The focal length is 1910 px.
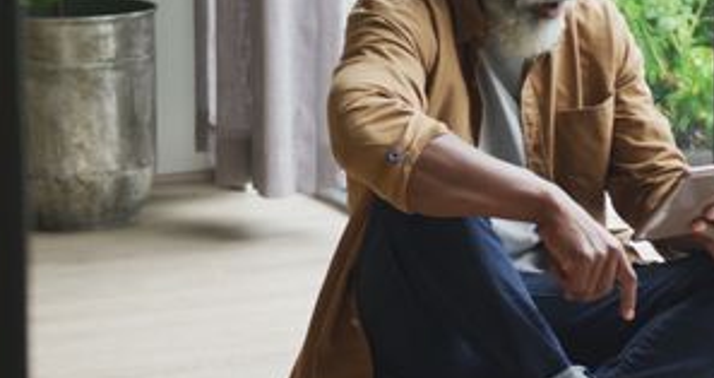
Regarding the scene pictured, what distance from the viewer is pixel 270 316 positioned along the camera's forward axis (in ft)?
12.0

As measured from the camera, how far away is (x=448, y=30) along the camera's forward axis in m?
2.72

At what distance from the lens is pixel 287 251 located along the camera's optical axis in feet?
13.7

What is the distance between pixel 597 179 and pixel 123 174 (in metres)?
1.88

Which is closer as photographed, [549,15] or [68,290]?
[549,15]

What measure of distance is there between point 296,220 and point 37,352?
3.91ft

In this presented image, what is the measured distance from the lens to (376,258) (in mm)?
2676

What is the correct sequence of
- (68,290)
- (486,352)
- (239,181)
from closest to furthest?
(486,352), (68,290), (239,181)

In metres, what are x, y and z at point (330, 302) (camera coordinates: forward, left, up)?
(2.76, 0.04, -0.16)

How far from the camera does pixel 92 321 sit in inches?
143

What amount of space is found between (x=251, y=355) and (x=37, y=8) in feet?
4.44

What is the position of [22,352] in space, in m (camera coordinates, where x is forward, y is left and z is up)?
(0.62, 0.11, -0.05)

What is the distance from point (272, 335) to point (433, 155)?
1155mm

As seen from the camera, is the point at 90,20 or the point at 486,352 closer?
the point at 486,352

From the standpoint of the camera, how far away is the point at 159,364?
3.34 m

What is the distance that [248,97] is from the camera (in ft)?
15.1

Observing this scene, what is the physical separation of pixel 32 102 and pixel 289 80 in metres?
0.59

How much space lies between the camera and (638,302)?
8.90ft

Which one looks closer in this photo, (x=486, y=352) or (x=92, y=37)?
(x=486, y=352)

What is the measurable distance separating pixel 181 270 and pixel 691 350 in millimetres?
1615

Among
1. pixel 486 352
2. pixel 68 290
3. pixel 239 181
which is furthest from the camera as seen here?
pixel 239 181

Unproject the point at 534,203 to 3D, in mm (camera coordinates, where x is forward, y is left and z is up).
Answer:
(2384, -223, -18)

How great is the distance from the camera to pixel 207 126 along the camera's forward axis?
488cm
